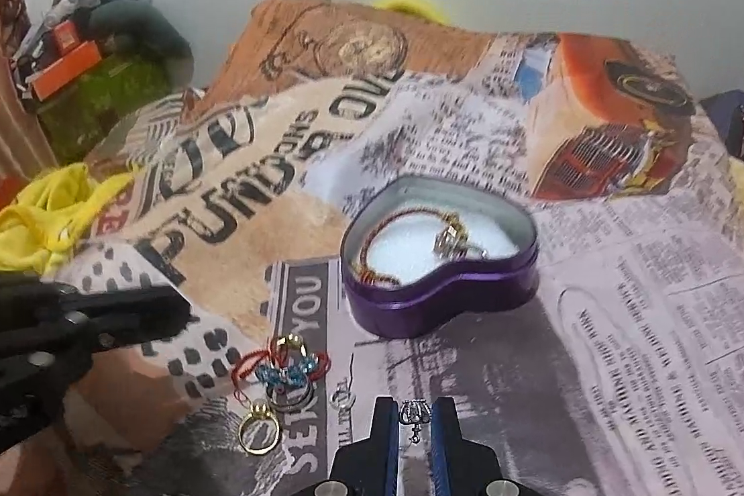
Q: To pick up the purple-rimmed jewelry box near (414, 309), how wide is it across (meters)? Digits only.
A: 0.101
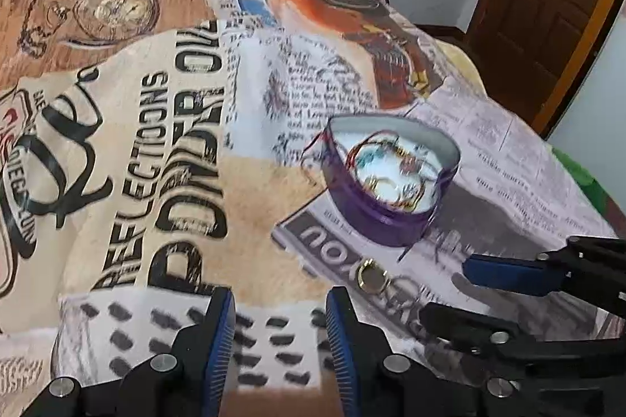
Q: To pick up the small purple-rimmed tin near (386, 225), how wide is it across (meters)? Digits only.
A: 0.086
